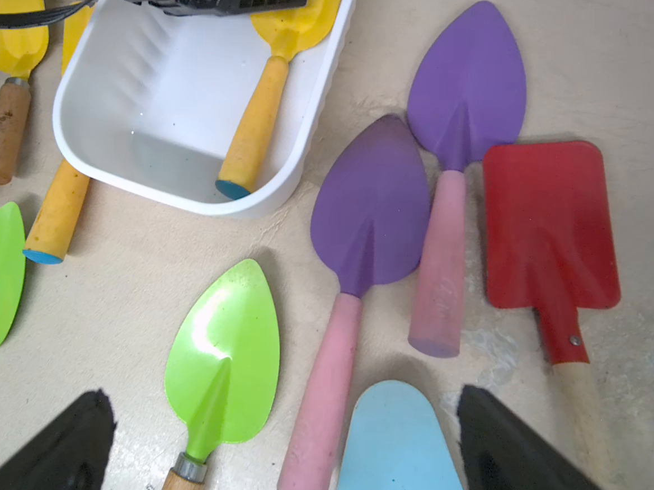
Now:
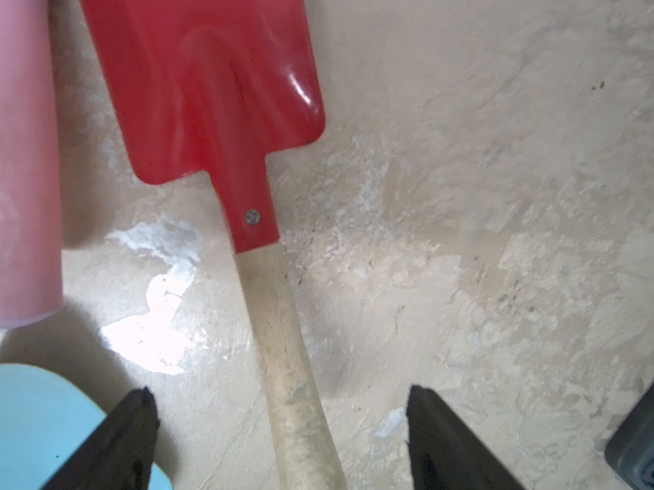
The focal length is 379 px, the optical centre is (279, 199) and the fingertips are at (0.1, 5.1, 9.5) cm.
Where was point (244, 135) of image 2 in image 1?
[564, 291]
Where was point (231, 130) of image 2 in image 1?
[556, 286]
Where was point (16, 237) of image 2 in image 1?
[455, 305]
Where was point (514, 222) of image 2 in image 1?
out of view
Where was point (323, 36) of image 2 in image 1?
[617, 246]
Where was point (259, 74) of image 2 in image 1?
[575, 259]
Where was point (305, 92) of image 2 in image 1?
[606, 275]
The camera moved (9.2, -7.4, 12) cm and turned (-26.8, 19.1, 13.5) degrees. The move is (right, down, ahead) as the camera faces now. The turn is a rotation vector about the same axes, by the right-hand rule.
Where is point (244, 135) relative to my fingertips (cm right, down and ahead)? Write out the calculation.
Match in image 1: (564, 291)
Lens distortion: small
Corrected for the turn = (564, 291) rotated by (26.8, -19.1, -13.5) degrees = (398, 63)
Shift in x = 398 - 244 = 154 px
Pixels from centre = 398 - 279 = 119 px
Depth = (focal length * move right - pixels from centre * move ahead) / shift = (379 * 9.2 - 119 * 12) / 154 = (3486.8 - 1428) / 154 = 2058.8 / 154 = 13.4 cm
Right of the camera: about -1.3 cm
Down from the camera: about -2.1 cm
From the fingertips = (right, down, depth) - fingertips = (-1.3, -2.1, 13.4) - (0.1, 5.1, 9.5) = (-1.4, -7.2, 3.9) cm
Between the fingers? no
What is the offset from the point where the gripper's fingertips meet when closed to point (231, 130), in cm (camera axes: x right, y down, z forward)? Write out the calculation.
Match in image 1: (556, 286)
Lens distortion: small
Corrected for the turn = (556, 286) rotated by (26.8, -19.1, -13.5) degrees = (392, 60)
Shift in x = 392 - 231 = 161 px
Pixels from centre = 392 - 279 = 113 px
Depth = (focal length * move right - pixels from centre * move ahead) / shift = (379 * 9.2 - 113 * 12) / 161 = (3486.8 - 1356) / 161 = 2130.8 / 161 = 13.2 cm
Right of the camera = (x - centre x) * depth / focal length = (231 - 279) * 13.2 / 379 = -1.7 cm
Down from the camera = (y - centre y) * depth / focal length = (130 - 199) * 13.2 / 379 = -2.4 cm
From the fingertips = (right, down, depth) - fingertips = (-1.7, -2.4, 13.2) - (0.1, 5.1, 9.5) = (-1.8, -7.5, 3.7) cm
Between the fingers? no
